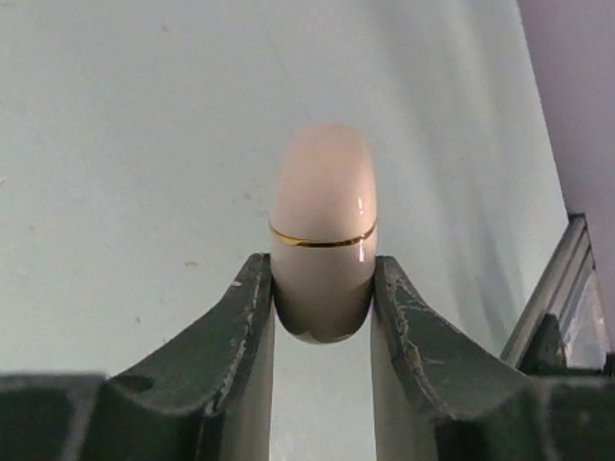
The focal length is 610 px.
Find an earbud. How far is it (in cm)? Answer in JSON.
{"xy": [325, 209], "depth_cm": 12.1}
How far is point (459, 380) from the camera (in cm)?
7.9
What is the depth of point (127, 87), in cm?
25.8
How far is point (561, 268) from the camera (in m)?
0.722
